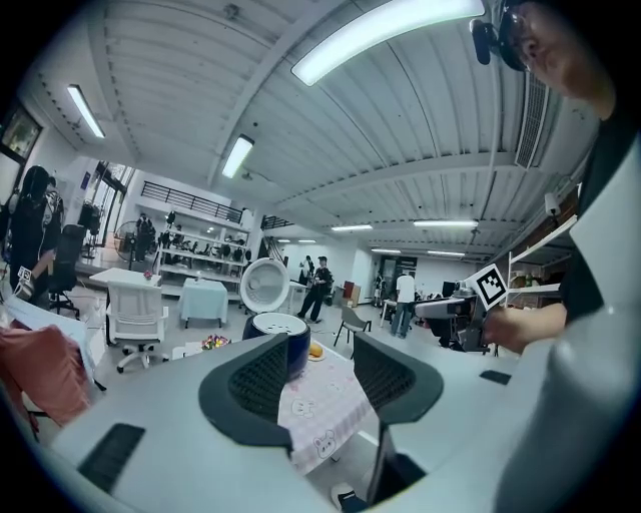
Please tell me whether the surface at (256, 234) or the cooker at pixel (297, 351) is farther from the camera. The surface at (256, 234).
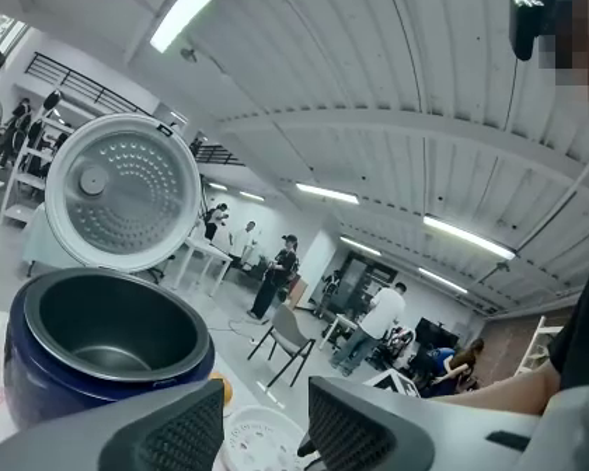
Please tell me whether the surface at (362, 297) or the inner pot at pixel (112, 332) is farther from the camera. The surface at (362, 297).
